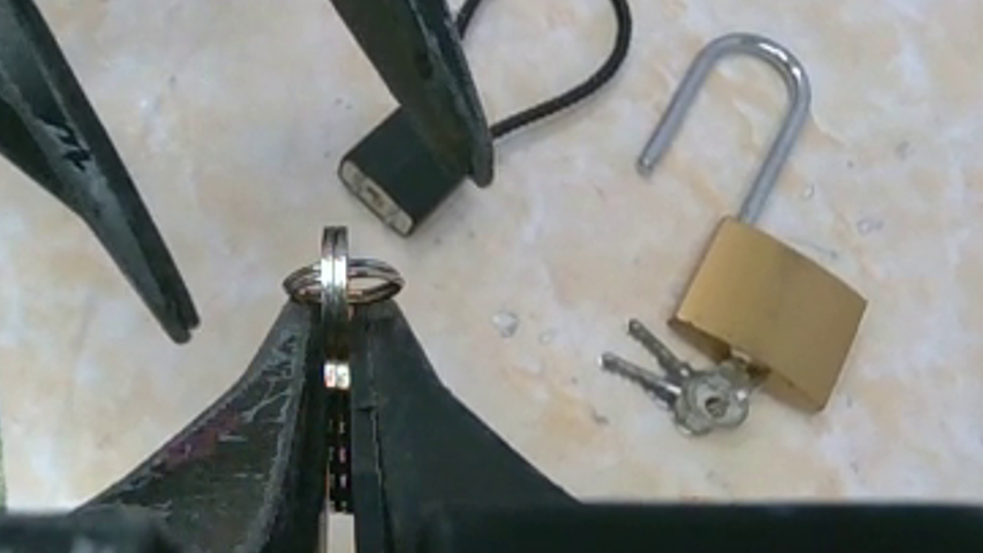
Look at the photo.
What's the horizontal offset of the brass padlock near [763, 306] from the tool tip in this view? (in millimetres) Positive means right.
Answer:
133
Along the tool's pointing axis, how far past the tip is the brass padlock near [763, 306]? (in millimetres)
Answer:
114
